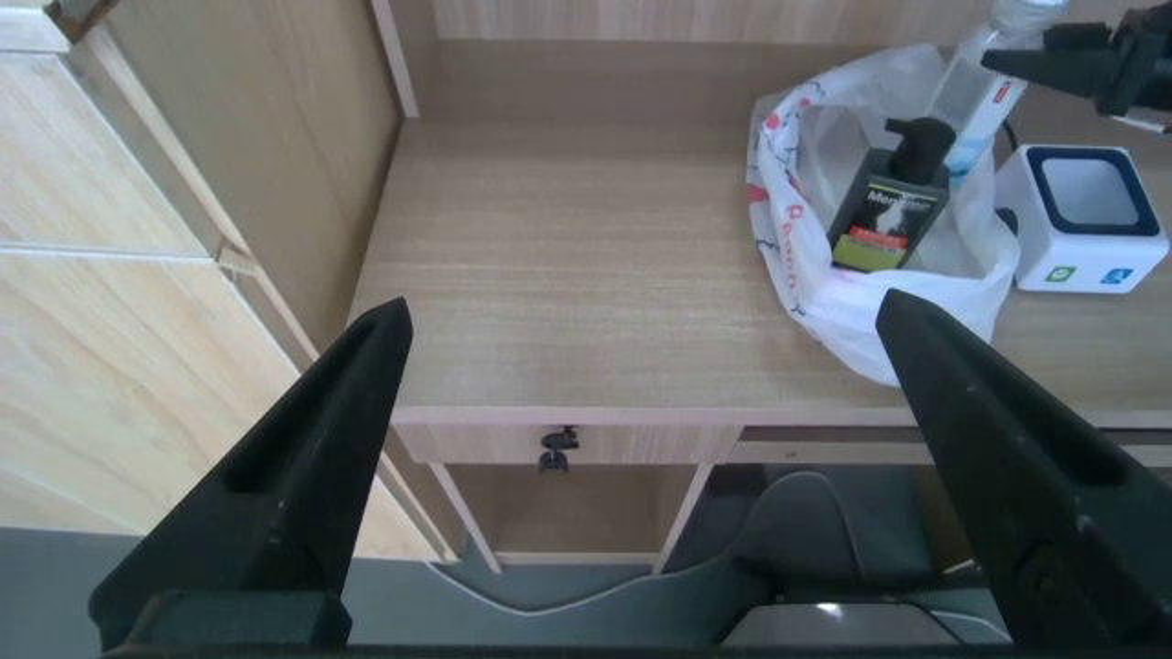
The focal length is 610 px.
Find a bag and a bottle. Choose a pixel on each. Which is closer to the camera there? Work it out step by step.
Bag: pixel (815, 129), depth ≈ 57.1 cm
Bottle: pixel (898, 194), depth ≈ 42.5 cm
Comparison: 42.5 < 57.1
Closer to the camera: bottle
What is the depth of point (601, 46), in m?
0.667
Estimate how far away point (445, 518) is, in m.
0.893
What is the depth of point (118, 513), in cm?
87.3
